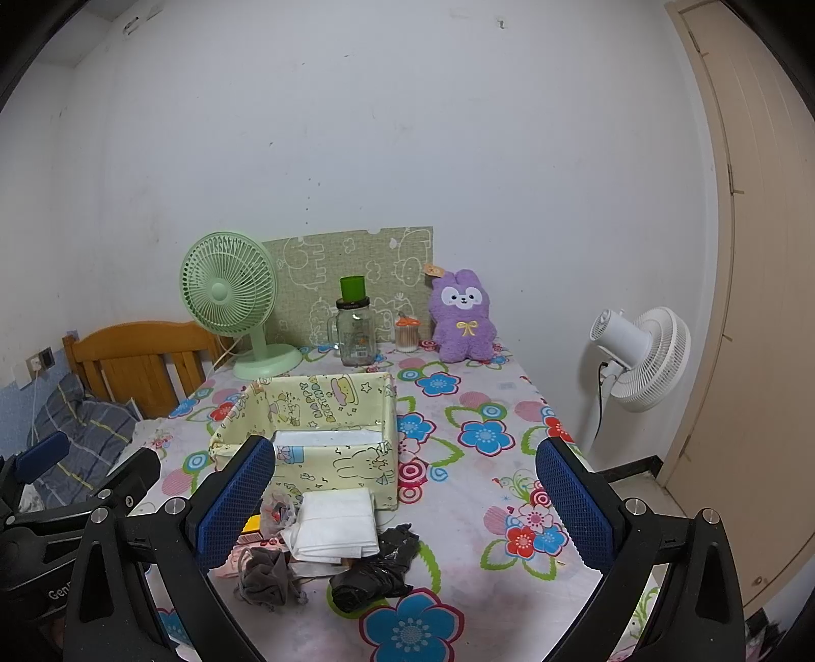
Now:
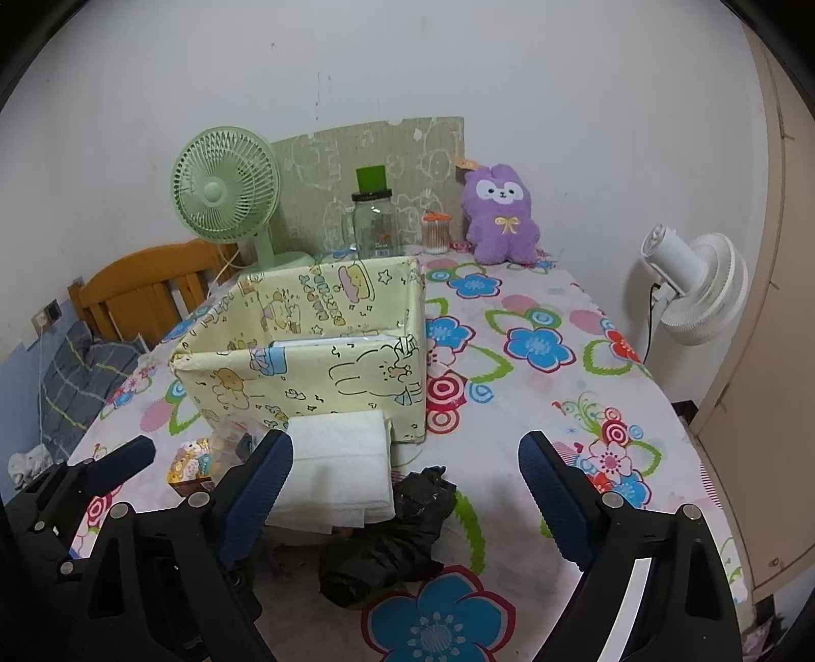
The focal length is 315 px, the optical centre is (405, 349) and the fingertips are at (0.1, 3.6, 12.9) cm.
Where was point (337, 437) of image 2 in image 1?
[340, 505]
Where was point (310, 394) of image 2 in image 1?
[318, 477]
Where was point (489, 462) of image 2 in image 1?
[443, 522]
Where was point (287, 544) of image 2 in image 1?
[305, 576]
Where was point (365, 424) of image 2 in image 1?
[358, 497]
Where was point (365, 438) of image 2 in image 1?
[358, 506]
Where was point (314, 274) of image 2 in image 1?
[312, 383]
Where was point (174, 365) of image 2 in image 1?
[214, 452]
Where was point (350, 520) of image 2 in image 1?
[352, 553]
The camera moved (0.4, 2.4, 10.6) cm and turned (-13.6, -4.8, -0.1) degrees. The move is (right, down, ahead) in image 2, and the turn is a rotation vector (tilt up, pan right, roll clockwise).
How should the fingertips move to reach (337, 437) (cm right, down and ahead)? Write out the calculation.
Same point in image 1: (340, 505)
Lens distortion: too large to triangulate
Estimated depth ≈ 17.7 cm
Right of the camera ≈ -4.0 cm
Down from the camera ≈ 5.2 cm
From the fingertips = (right, down, depth) − fingertips = (-4.0, 5.2, 17.7) − (0.1, 3.6, 12.9) = (-4.1, 1.6, 4.8) cm
Between the fingers? no
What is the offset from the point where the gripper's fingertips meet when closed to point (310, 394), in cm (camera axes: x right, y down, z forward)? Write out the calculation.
Same point in image 1: (318, 477)
Lens distortion: too large to triangulate
Estimated depth ≈ 20.4 cm
Right of the camera ≈ -6.4 cm
Down from the camera ≈ 3.1 cm
From the fingertips = (right, down, depth) − fingertips = (-6.4, 3.1, 20.4) − (0.1, 3.6, 12.9) = (-6.5, -0.5, 7.5) cm
Between the fingers? no
